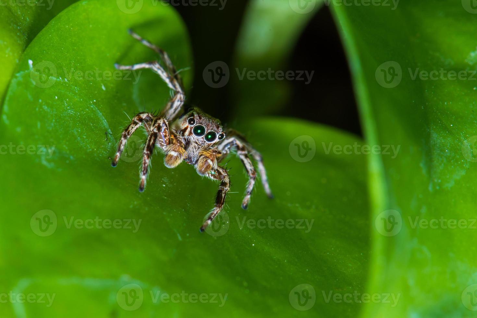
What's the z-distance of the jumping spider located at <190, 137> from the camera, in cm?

That's 4.4 centimeters.

